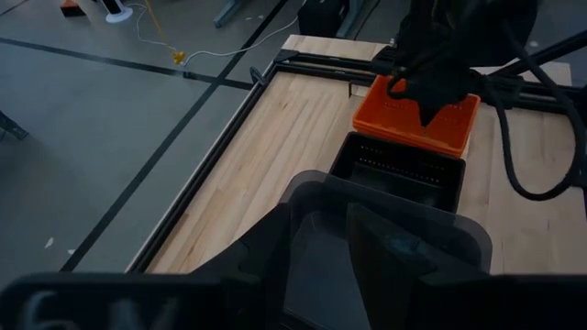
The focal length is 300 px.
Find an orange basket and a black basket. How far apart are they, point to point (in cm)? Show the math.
Orange basket: at (386, 118), depth: about 49.2 cm
Black basket: at (402, 170), depth: about 42.9 cm
Difference across the image: about 8.5 cm
Depth difference = 49.2 - 42.9 = 6.3 cm
Distance = sqrt(difference across the image^2 + depth difference^2) = sqrt(8.5^2 + 6.3^2) = 10.6 cm
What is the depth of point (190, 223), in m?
0.616
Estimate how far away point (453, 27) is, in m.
0.295
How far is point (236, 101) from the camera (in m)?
2.108
